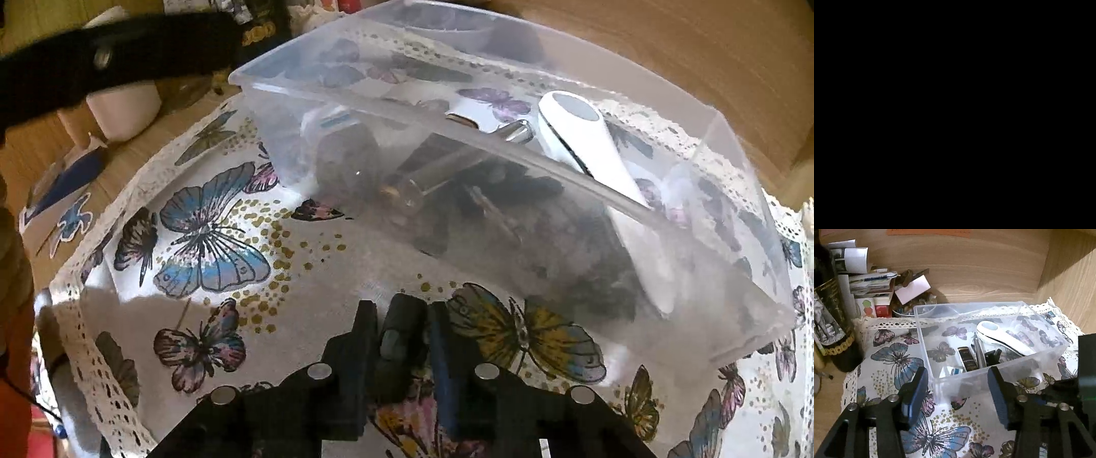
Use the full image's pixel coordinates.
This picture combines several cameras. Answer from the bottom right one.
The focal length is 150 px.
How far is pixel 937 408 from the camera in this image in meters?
0.19

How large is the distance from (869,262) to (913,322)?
0.19 meters

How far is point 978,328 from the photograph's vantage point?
0.29 meters

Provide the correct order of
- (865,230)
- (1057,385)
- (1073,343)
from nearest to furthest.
(1057,385) < (865,230) < (1073,343)

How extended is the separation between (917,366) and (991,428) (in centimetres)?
15.1

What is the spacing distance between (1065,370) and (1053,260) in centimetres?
38.0

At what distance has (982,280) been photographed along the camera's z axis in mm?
399

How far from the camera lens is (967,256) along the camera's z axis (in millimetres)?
335

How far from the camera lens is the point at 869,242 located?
0.750 ft

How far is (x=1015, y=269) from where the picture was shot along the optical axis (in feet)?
1.32

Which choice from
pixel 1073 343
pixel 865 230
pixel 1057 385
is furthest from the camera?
pixel 1073 343

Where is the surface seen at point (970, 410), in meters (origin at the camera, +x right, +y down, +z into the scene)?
(0.021, 0.096, 0.192)

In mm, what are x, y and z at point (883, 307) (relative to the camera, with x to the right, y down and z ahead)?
(-137, -67, 250)

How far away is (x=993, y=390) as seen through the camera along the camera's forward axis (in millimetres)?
102

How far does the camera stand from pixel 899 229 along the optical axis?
0.24 metres

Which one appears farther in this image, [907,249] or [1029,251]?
[1029,251]

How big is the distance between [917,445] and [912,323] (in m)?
0.22

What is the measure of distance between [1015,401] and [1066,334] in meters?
0.44

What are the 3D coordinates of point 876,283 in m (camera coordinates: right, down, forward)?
(-0.134, -0.099, 0.206)

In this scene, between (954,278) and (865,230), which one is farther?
(954,278)

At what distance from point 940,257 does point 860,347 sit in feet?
0.91

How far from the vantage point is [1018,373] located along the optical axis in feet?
0.70

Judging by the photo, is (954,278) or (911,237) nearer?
(911,237)
